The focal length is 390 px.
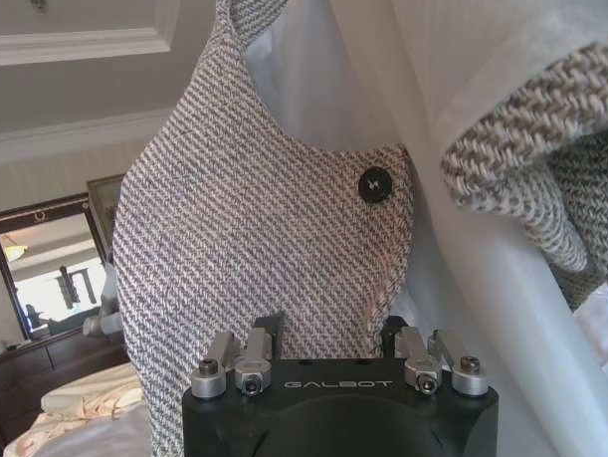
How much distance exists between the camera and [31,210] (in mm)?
3083

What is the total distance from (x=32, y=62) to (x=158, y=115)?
1321mm

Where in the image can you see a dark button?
[373, 185]

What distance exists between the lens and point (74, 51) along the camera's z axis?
8.272 ft

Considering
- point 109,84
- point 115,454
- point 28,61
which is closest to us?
point 115,454

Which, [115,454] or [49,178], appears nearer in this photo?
[115,454]

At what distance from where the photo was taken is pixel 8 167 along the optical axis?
3105mm

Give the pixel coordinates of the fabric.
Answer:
(255,241)

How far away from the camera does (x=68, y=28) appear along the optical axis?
2440 mm

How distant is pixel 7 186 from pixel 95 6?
164.3 cm

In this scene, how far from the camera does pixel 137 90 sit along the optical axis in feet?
10.435

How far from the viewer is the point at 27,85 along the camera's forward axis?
2627 millimetres

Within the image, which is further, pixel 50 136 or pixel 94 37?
pixel 50 136

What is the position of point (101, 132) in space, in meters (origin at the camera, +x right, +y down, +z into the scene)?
(-1.794, -0.845, 3.462)

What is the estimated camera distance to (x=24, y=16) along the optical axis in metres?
2.242

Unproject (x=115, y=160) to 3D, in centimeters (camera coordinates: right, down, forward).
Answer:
(-166.5, -59.9, 347.0)

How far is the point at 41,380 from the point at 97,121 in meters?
2.123

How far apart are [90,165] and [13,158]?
21.39 inches

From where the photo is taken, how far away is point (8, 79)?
8.216ft
